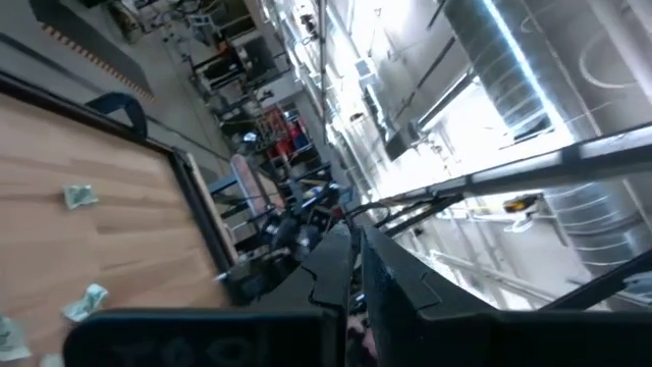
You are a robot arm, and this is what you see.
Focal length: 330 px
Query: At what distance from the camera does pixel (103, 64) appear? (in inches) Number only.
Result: 89.4
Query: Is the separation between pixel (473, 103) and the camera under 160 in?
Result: Yep
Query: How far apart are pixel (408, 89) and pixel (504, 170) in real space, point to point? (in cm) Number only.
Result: 174.4
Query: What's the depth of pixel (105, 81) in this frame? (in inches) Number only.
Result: 89.3
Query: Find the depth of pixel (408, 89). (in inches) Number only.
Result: 146.2
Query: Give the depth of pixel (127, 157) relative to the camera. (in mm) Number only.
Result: 579
